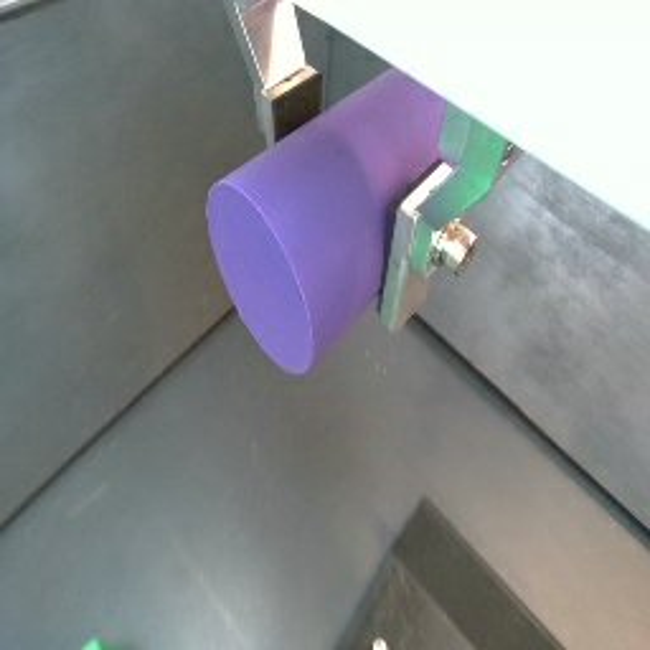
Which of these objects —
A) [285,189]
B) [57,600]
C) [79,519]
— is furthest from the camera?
[79,519]

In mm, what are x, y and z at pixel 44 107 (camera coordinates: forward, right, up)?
(269, -186, 113)

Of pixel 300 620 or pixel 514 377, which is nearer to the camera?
pixel 300 620

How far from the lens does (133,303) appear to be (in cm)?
31.2

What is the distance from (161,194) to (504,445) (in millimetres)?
326

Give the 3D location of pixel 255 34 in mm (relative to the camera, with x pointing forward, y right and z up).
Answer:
(131, -21, 73)

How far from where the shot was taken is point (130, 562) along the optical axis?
0.274m

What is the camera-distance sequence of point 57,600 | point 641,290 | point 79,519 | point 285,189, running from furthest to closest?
point 641,290, point 79,519, point 57,600, point 285,189

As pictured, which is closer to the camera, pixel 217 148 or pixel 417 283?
pixel 417 283

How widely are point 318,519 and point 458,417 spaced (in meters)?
0.140

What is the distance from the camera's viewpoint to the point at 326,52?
0.411 meters

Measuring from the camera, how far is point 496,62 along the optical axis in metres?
0.064

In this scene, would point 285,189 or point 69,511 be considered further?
point 69,511

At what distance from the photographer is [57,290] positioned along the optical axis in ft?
0.920

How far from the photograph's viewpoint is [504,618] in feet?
0.837

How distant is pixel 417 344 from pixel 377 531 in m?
0.139

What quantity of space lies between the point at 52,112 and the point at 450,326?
0.338 meters

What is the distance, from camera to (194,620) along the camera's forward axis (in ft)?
0.863

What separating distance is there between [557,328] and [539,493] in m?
0.104

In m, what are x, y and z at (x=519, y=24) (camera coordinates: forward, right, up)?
(0.061, 0.031, 0.035)

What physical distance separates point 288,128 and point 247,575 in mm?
230

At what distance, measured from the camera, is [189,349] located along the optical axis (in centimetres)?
34.8

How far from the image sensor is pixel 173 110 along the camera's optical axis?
0.321 metres
